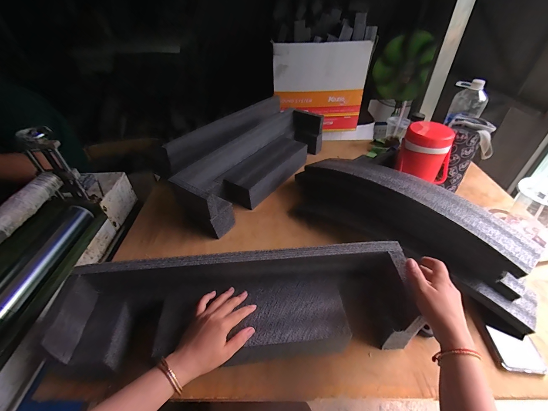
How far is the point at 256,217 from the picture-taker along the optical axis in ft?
2.624

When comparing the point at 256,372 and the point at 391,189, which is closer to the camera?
the point at 256,372

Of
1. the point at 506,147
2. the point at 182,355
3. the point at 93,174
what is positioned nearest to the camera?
the point at 182,355

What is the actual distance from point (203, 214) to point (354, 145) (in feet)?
2.466

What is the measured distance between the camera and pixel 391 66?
5.133 ft

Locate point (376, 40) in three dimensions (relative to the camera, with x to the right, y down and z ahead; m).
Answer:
(0.484, -0.780, 1.222)

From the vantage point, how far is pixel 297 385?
0.479 metres

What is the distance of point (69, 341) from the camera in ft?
1.432

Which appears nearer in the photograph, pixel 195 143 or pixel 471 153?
pixel 471 153

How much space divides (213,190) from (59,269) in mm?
426

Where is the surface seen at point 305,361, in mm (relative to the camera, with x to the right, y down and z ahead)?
(61, 303, 501)

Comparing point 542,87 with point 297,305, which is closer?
point 297,305

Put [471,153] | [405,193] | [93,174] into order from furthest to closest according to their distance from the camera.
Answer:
[93,174], [471,153], [405,193]

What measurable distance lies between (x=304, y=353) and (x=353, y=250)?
22.5 centimetres

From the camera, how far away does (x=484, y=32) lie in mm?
1229

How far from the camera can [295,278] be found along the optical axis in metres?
0.543

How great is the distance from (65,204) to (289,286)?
2.220 feet

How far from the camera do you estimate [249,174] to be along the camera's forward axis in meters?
0.849

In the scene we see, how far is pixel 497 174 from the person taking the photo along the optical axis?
4.142ft

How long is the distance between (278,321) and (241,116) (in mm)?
844

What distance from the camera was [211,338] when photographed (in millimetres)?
416

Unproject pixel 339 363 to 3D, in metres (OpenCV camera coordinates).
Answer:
(0.124, 0.300, 0.488)

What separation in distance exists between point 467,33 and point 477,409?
5.307 ft
